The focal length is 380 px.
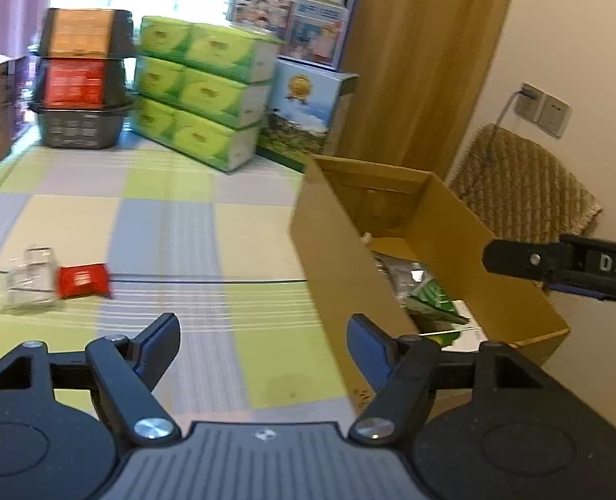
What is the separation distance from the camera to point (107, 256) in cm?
42.3

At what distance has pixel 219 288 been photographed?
445mm

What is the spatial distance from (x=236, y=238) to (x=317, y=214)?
13.1cm

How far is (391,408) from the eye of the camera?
7.0 centimetres

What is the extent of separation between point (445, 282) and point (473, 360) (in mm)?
480

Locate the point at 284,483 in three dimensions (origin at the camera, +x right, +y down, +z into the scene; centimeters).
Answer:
(-0.3, 3.6, 5.0)

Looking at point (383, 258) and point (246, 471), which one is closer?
point (246, 471)

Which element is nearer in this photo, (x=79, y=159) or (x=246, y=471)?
(x=246, y=471)

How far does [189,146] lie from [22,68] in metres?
0.364

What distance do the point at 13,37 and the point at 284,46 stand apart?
4.146 feet

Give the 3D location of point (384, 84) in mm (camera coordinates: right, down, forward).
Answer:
(196, -401, 856)

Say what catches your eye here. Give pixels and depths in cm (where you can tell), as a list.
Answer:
- clear plastic container (30, 281)
- checked tabletop (180, 229): 50.7 cm
- small red packet (84, 281): 36.1 cm

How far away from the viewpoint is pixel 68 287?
35.2 cm

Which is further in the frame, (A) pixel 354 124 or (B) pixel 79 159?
(A) pixel 354 124

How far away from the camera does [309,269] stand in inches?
19.19

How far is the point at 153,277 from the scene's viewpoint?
16.68 inches

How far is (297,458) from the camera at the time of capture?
0.182 ft

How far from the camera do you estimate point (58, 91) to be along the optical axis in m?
0.501
